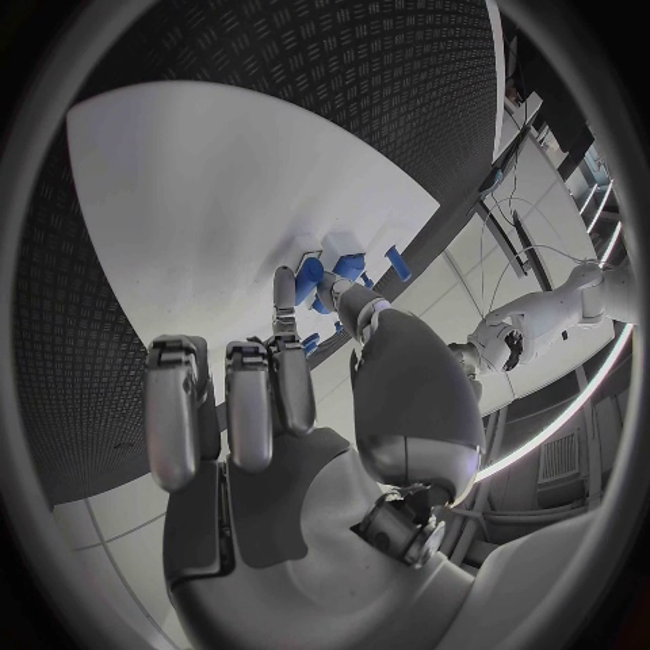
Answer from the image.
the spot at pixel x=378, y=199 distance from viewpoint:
146 mm
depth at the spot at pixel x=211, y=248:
87 mm
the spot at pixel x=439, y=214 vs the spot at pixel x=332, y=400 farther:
the spot at pixel x=332, y=400
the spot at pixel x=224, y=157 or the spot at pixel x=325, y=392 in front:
the spot at pixel x=224, y=157
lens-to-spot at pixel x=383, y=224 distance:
187 mm
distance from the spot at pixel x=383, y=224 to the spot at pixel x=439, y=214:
237 mm
